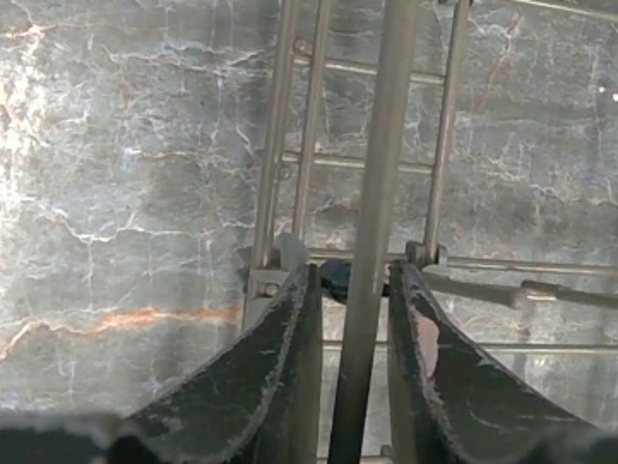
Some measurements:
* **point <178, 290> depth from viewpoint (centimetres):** 26
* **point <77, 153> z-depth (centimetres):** 24
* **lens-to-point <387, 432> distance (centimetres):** 29
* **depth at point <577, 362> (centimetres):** 30
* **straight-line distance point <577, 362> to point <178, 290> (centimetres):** 16
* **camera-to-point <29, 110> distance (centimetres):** 24
